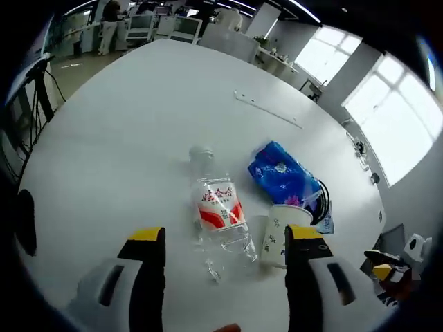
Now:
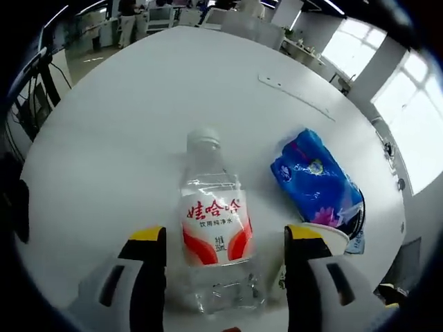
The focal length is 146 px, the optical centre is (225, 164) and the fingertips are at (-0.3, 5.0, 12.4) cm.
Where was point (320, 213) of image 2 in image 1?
[288, 200]
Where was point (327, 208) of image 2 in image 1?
[292, 196]
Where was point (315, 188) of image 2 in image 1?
[282, 182]
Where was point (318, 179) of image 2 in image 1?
[283, 175]
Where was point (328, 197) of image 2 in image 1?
[293, 188]
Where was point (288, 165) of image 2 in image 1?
[260, 167]
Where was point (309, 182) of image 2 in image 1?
[276, 178]
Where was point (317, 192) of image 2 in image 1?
[283, 185]
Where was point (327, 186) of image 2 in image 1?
[291, 180]
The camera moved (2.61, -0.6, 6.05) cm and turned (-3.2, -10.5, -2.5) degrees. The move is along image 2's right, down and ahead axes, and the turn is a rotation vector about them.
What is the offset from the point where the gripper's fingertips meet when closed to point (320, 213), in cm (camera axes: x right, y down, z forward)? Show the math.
Same point in image 1: (288, 200)
Lens distortion: too large to triangulate
Depth ~ 14.0 cm
Right of the camera ~ 11.2 cm
Down from the camera ~ 5.8 cm
From the fingertips = (right, down, depth) - fingertips = (11.2, 5.8, 14.0) - (-0.3, 5.0, 12.4) = (11.5, 0.8, 1.6) cm
Would the fingertips close on that exact spot? no
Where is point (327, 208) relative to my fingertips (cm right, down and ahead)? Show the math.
Same point in image 1: (292, 196)
Lens distortion: too large to triangulate
Depth ~ 13.9 cm
Right of the camera ~ 12.2 cm
Down from the camera ~ 5.3 cm
From the fingertips = (right, down, depth) - fingertips = (12.2, 5.3, 13.9) - (-0.3, 5.0, 12.4) = (12.5, 0.3, 1.5) cm
Would the fingertips close on that exact spot? no
